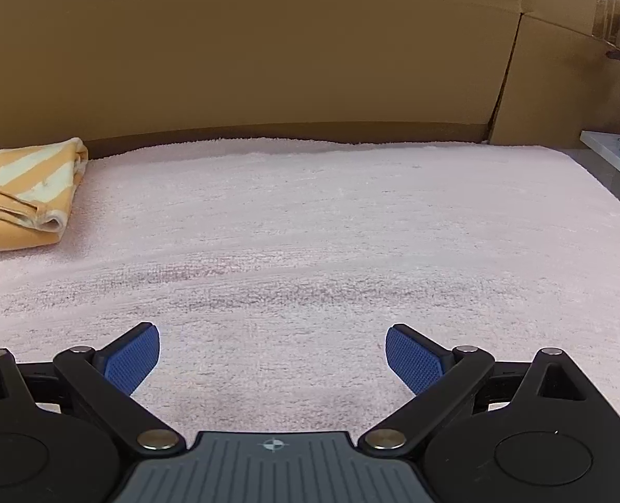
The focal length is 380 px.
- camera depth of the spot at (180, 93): 31.9 centimetres
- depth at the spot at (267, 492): 4.7 centimetres
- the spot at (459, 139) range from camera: 40.2 centimetres
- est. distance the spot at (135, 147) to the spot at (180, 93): 7.6 centimetres
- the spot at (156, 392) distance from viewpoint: 16.6 centimetres
